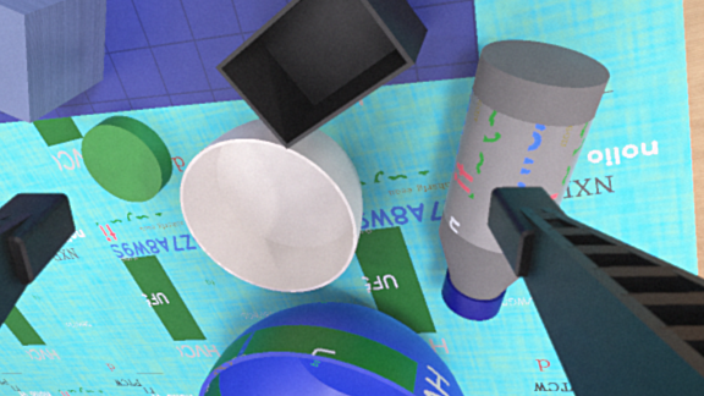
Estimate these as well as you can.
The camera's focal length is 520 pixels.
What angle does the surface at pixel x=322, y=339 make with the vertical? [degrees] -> roughly 5°
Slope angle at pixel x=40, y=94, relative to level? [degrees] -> roughly 90°
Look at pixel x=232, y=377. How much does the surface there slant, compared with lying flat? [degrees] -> roughly 69°
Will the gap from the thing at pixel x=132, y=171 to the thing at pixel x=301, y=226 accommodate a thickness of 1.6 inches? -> no
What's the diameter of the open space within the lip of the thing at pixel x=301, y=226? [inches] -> roughly 3.6 inches
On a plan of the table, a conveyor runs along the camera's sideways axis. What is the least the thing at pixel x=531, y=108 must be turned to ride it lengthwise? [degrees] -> roughly 84°
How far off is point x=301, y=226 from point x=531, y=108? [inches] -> roughly 6.2 inches
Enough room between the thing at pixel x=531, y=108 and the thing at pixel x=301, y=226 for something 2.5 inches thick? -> no
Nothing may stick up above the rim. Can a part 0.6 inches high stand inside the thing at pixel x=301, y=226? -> yes
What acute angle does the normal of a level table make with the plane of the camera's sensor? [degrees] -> roughly 52°
